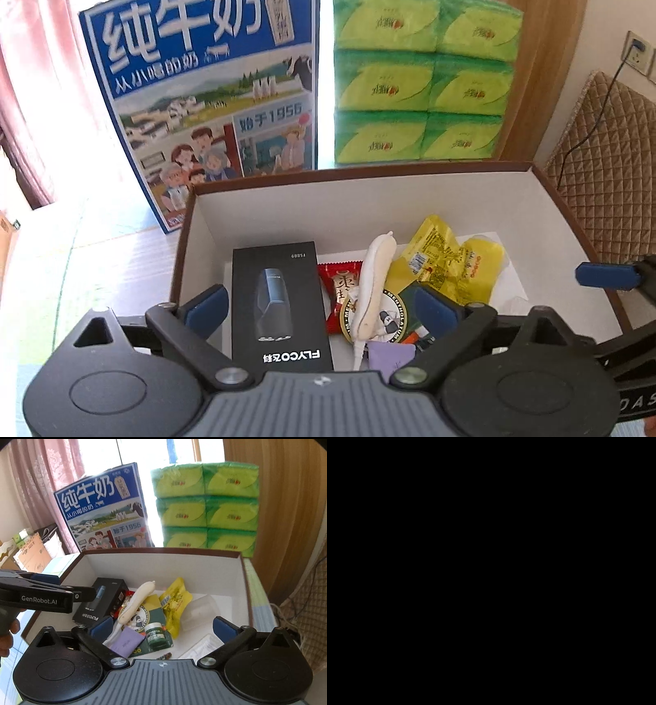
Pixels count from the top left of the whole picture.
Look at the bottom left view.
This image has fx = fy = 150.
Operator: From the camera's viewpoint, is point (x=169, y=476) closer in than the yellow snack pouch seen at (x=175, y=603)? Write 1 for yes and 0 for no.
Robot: 0
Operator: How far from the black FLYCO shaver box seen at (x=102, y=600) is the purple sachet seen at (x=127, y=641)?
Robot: 10.1 centimeters
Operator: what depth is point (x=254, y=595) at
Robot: 29.5 centimeters
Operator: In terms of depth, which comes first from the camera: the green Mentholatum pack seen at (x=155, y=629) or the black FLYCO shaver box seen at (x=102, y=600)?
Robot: The green Mentholatum pack
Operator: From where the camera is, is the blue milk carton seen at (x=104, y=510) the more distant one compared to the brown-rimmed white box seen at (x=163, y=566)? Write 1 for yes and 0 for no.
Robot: 1
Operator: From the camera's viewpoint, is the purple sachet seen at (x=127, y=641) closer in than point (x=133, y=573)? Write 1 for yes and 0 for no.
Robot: 1
